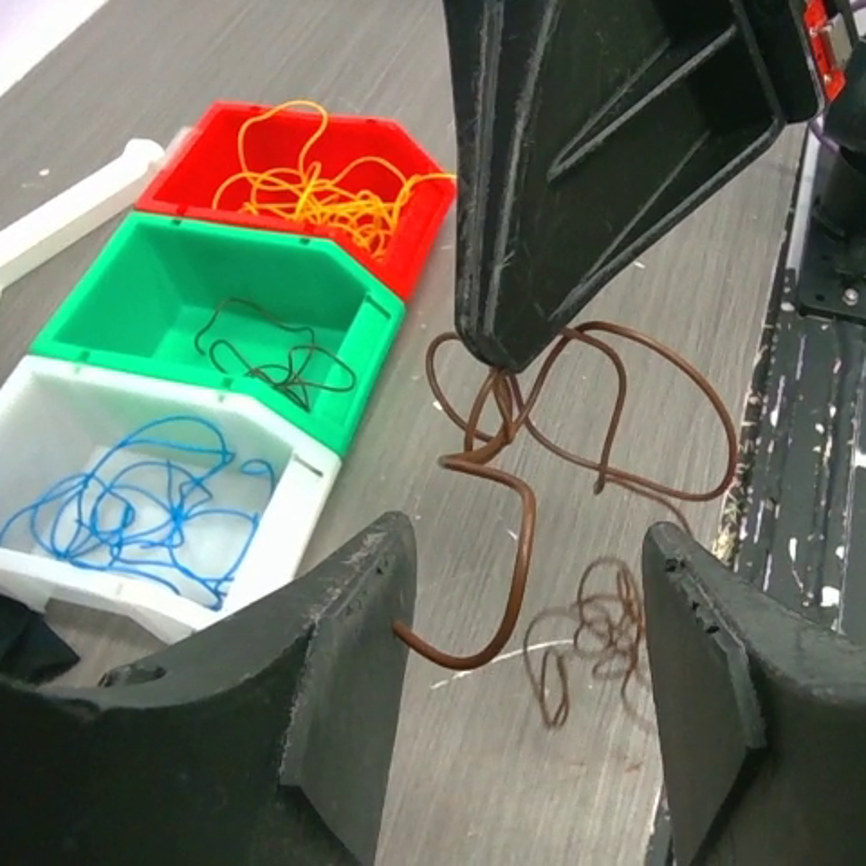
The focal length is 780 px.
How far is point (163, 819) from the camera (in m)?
0.06
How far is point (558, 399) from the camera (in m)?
0.51
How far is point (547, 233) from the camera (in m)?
0.14
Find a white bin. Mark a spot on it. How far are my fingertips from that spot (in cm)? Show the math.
Where the fingertips would meet: at (524, 531), depth: about 14.9 cm
White bin: at (62, 414), depth: about 45.1 cm
Forward = object depth - fingertip depth = 45.1 - 14.9 = 30.2 cm
Right of the fingertips: about -27.4 cm
Down from the fingertips: about -3.2 cm
Distance = sqrt(forward^2 + right^2 + down^2) = sqrt(30.2^2 + (-27.4)^2 + (-3.2)^2) = 40.9 cm
